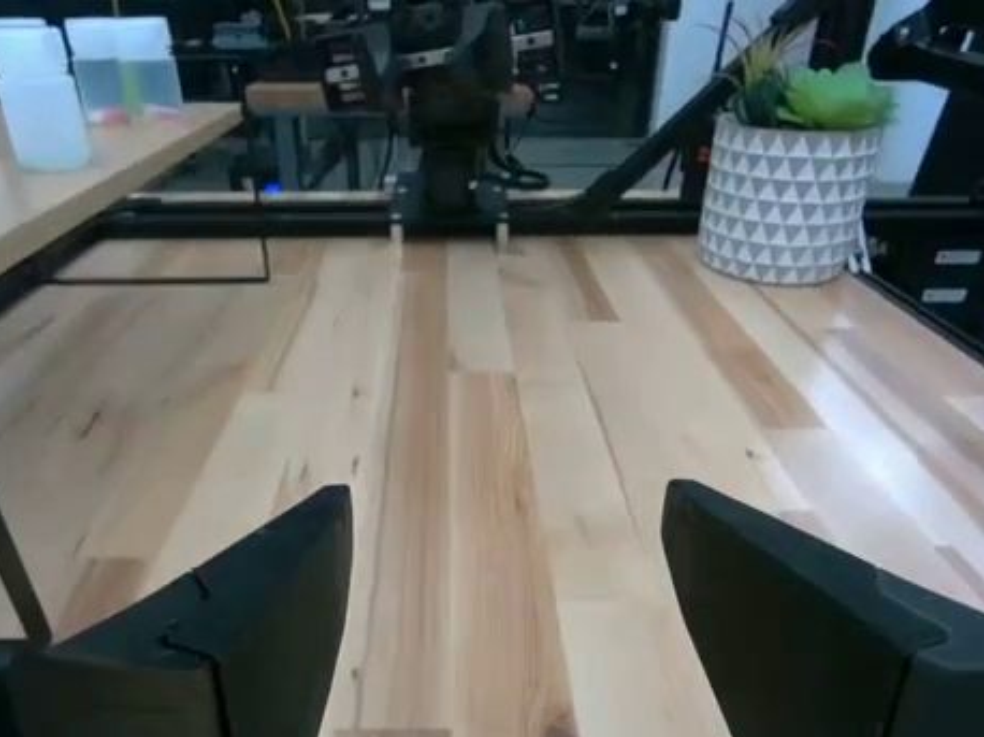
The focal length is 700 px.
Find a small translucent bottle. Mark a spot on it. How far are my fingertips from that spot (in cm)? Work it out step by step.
Where the fingertips would meet: at (507, 515), depth: about 11.0 cm
Small translucent bottle: at (142, 31), depth: about 43.2 cm
Ahead = object depth - fingertip depth = 43.2 - 11.0 = 32.2 cm
Right of the fingertips: about -19.8 cm
Down from the fingertips: about -24.6 cm
Straight-line distance = sqrt(ahead^2 + right^2 + down^2) = sqrt(32.2^2 + (-19.8)^2 + (-24.6)^2) = 45.1 cm
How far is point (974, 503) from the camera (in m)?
0.341
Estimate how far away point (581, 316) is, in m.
0.542
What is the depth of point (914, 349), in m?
0.491
